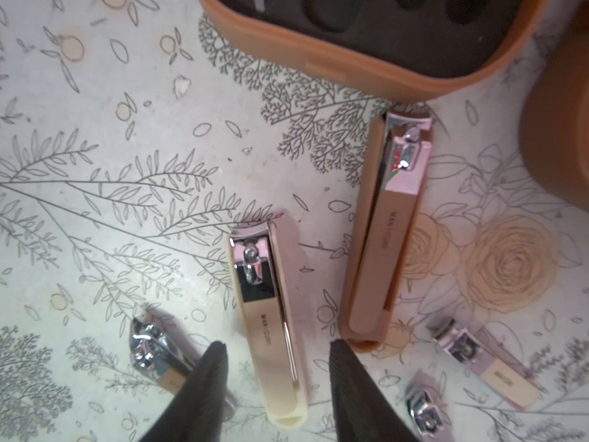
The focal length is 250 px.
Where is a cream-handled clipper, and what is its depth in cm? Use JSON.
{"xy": [257, 269], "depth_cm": 9.2}
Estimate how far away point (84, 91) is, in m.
0.09
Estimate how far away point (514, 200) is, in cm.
9.7
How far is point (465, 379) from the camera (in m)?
0.11
